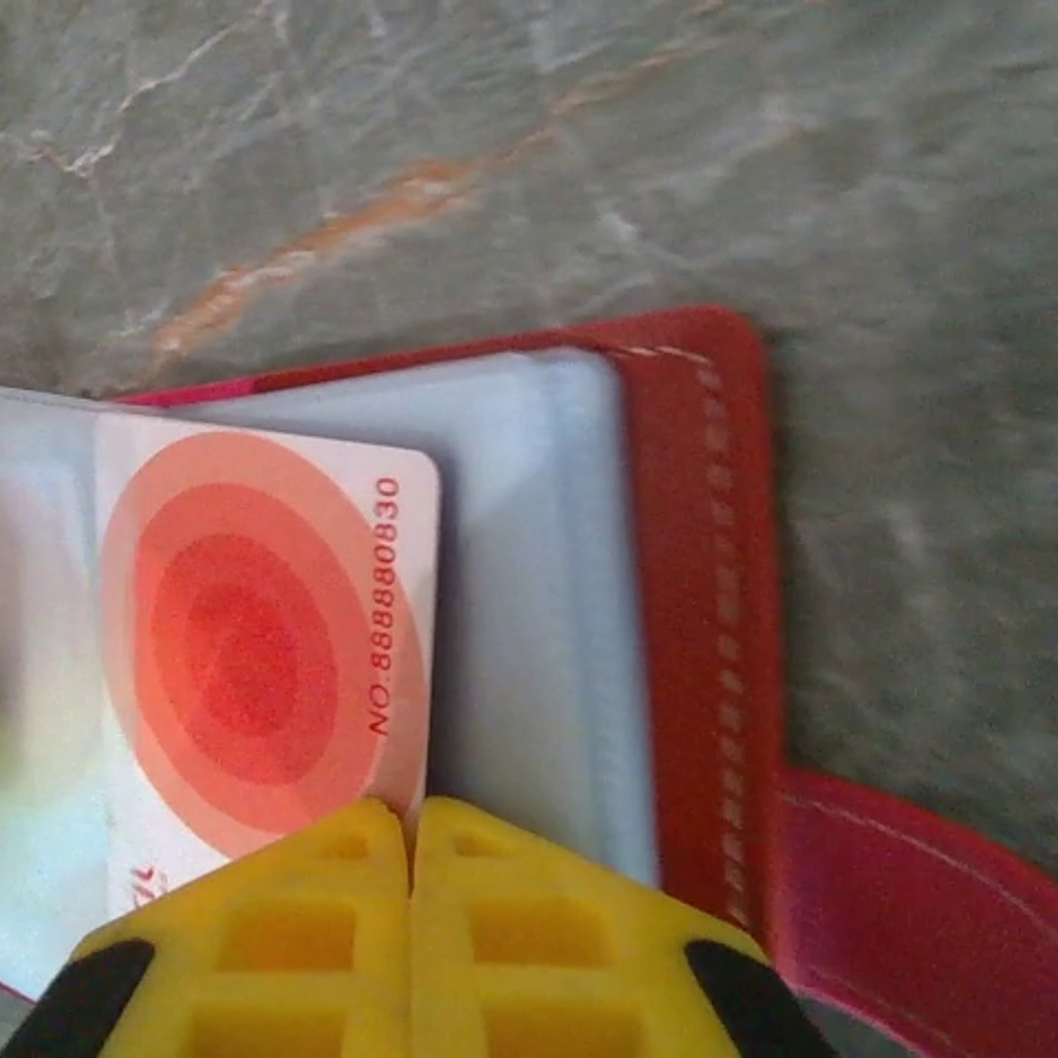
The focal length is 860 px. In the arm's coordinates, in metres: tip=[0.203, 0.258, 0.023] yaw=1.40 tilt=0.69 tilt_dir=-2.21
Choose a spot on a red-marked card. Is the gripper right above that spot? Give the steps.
Red-marked card: pixel (267, 560)
Going straight down, the gripper lands at: (462, 815)
Gap right in the picture ≈ -0.018 m
Gap up in the picture ≈ 0.029 m
Picture right, in the arm's axes = (cos(yaw), sin(yaw)) = (cos(1.40), sin(1.40)) = (0.170, 0.985)
Picture up, in the arm's axes = (-sin(yaw), cos(yaw)) = (-0.985, 0.170)
Move = gap right * picture right + gap up * picture up = -0.018 * (0.170, 0.985) + 0.029 * (-0.985, 0.170) = (-0.032, -0.013) m
New position = tip + move = (0.203, 0.258) + (-0.032, -0.013) = (0.171, 0.245) m
Distance to move = sqrt((-0.032)^2 + (-0.013)^2) = 0.035 m
Lined up (within 0.02 m)? 0.035 >= 0.02, so no
